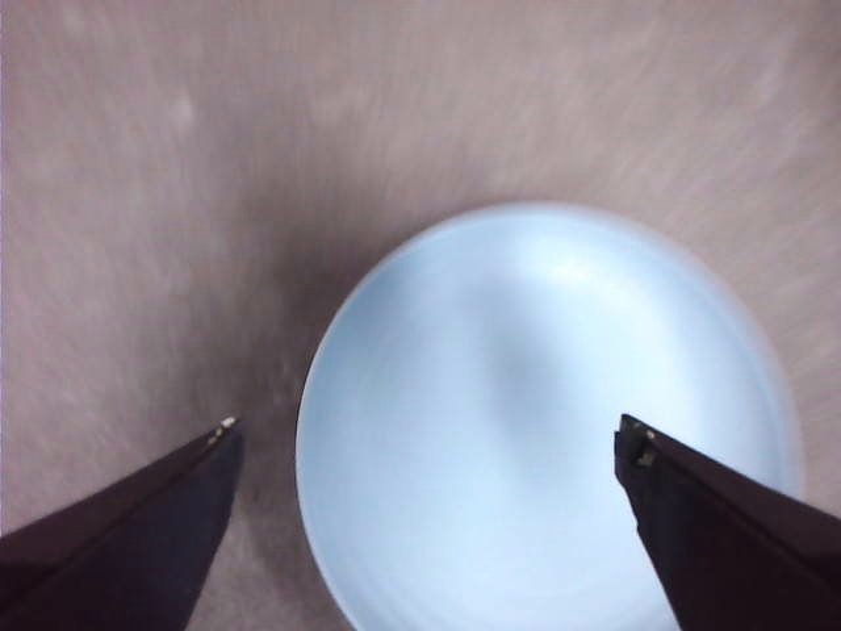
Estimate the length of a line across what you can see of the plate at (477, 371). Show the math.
Physical span ≈ 21.0 cm
Edge pixels: (300, 416), (794, 416)
Apparent span = 794 - 300 = 494 px
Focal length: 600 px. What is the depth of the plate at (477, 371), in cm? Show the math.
Distance = focal length * physical span / apparent span = 600 * 21.0 / 494 = 25.5 cm
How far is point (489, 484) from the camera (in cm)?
24.6
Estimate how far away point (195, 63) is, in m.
0.303
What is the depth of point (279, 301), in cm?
26.9
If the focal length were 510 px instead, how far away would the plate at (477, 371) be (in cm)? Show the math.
Distance = focal length * physical span / apparent span = 510 * 21.0 / 494 = 21.7 cm
